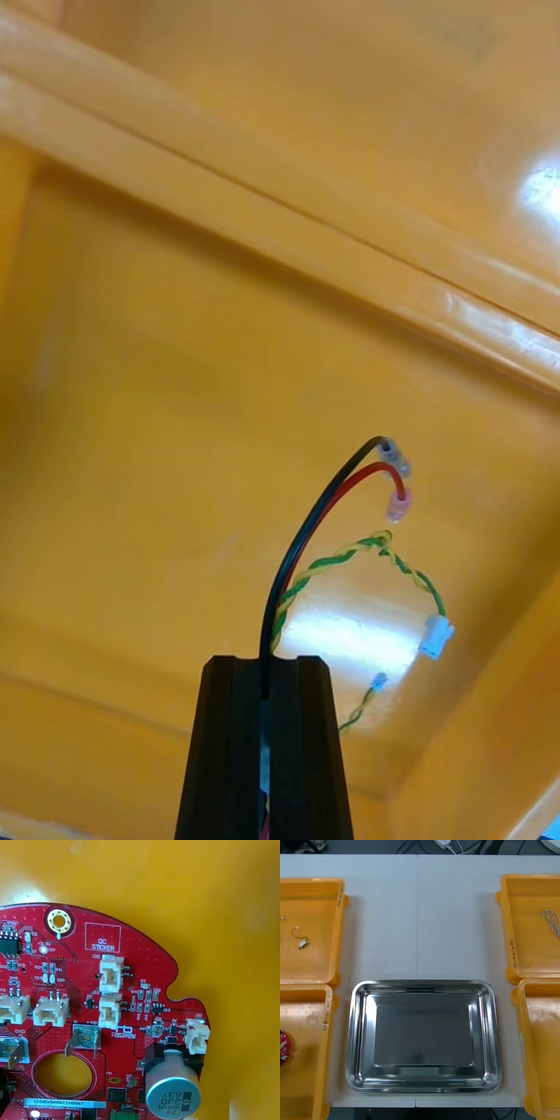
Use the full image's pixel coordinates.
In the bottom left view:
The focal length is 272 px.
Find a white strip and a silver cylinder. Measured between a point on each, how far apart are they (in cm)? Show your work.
White strip: at (63, 1103), depth: about 9.4 cm
Silver cylinder: at (171, 1098), depth: about 7.5 cm
Difference across the image: about 3.8 cm
Depth difference = 9.4 - 7.5 = 1.9 cm
Straight-line distance = sqrt(difference across the image^2 + depth difference^2) = sqrt(3.8^2 + 1.9^2) = 4.2 cm
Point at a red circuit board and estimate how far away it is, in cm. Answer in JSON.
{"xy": [89, 1019], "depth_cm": 8.1}
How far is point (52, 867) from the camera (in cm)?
8.1
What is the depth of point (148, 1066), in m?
0.081
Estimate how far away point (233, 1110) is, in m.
0.106
